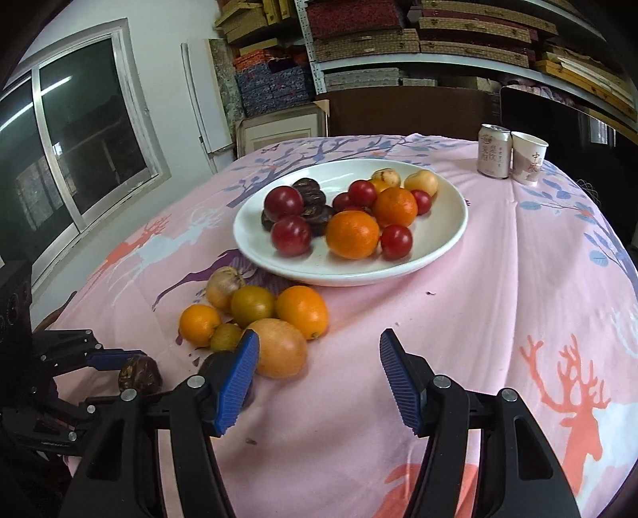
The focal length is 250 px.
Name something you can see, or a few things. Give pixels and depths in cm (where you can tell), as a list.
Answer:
- fruit [139,375]: 12.9 cm
- drink can [495,149]: 29.4 cm
- pink deer-print tablecloth [518,279]: 16.7 cm
- paper cup [528,157]

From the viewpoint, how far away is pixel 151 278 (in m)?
0.274

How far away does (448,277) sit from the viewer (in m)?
0.191

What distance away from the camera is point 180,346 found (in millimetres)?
189

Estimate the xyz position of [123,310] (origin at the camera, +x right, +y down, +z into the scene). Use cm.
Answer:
(-25.3, 4.9, 23.6)

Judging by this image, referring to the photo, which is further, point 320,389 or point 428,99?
point 428,99

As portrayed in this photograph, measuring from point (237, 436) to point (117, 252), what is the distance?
0.434 meters

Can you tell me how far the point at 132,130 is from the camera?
0.892m

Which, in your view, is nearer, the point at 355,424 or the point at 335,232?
the point at 355,424

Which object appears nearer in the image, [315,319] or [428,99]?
[315,319]

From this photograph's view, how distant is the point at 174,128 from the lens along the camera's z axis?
1.048m

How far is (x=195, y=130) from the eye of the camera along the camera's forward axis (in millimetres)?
1176

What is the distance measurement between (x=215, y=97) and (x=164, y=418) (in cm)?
172.5

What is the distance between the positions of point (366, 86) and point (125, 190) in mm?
1397

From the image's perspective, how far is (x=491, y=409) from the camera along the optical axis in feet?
0.200

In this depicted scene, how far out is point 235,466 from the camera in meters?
0.107

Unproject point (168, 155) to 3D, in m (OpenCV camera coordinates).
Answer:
(-0.866, -0.659, 1.088)

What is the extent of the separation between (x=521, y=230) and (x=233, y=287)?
0.311 metres
